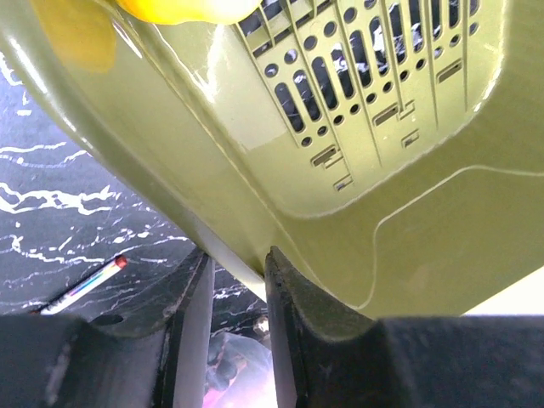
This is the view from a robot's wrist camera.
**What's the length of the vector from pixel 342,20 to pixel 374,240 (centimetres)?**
The distance is about 18.9 cm.

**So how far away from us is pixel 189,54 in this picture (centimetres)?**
It's about 22.0 cm away.

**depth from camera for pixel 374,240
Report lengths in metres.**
Depth: 0.346 m.

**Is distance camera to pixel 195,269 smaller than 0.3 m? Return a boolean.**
true

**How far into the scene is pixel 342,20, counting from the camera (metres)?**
Roughly 0.247 m.

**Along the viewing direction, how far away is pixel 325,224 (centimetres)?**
Maybe 35.6 cm.

